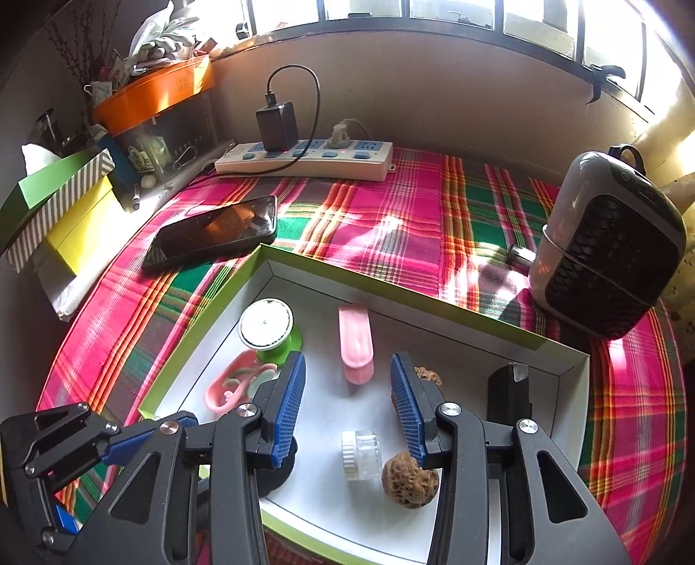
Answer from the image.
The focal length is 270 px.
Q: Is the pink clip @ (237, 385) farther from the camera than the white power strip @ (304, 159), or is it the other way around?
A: the white power strip
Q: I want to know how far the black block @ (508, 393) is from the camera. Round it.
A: 12 centimetres
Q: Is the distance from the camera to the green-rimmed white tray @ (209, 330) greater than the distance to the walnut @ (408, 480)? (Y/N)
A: Y
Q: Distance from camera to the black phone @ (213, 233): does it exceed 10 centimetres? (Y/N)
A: Y
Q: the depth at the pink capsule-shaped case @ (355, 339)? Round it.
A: 15 centimetres
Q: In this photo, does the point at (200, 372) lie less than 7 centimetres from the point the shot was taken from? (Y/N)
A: N
